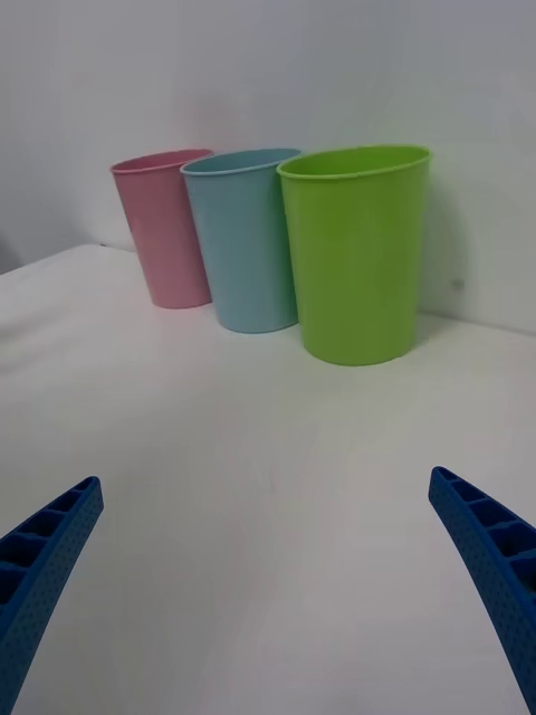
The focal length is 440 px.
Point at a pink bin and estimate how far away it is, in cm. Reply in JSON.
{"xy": [164, 229], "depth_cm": 65.8}
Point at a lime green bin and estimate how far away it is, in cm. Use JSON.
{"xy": [354, 255], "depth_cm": 45.9}
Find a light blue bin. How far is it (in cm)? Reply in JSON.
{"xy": [245, 240], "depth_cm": 55.4}
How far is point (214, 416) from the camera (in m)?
0.487
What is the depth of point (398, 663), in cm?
26.5
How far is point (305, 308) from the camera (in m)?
0.540
